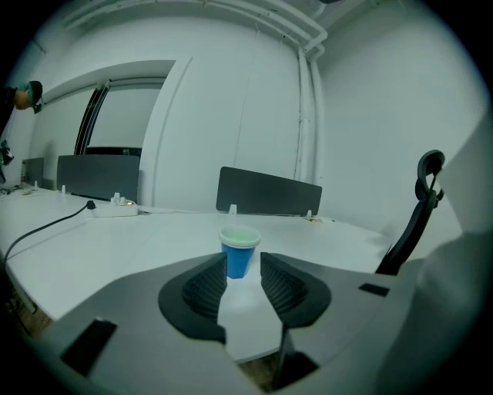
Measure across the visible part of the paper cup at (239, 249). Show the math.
Real span ≈ 9.8 cm
Edge pixels: (239, 225), (239, 278)
Span in pixels = 278 − 225 = 53 px
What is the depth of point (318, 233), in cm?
48.9
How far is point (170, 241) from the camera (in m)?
0.262
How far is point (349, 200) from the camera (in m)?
0.790
